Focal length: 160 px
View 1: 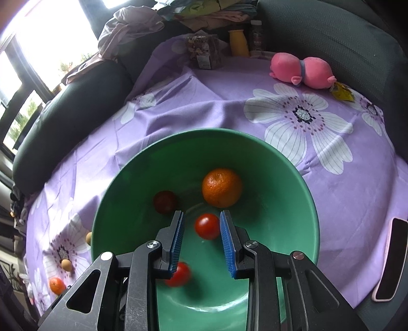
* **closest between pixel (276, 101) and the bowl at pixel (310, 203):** the bowl at pixel (310, 203)
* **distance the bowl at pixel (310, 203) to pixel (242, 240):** 5.3 centimeters
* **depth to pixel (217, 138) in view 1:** 15.1 centimeters
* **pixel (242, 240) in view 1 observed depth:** 8.4 centimeters
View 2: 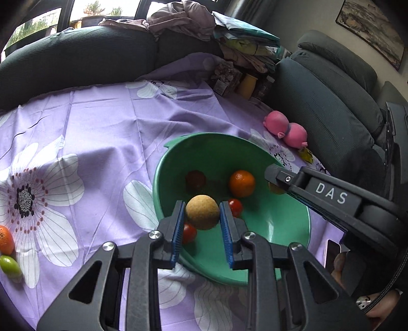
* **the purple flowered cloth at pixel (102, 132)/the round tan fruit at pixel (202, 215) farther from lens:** the purple flowered cloth
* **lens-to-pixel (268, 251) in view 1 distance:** 7.1 centimeters
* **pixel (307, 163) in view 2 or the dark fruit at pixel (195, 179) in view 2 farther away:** pixel (307, 163) in view 2
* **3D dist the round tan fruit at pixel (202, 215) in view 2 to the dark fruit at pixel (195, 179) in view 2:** 11.2 centimeters
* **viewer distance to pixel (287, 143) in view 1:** 21.0 centimeters
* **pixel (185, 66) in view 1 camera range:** 39.6 centimeters
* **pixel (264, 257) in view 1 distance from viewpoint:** 6.7 centimeters
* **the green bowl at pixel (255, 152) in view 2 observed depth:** 23.4 centimeters
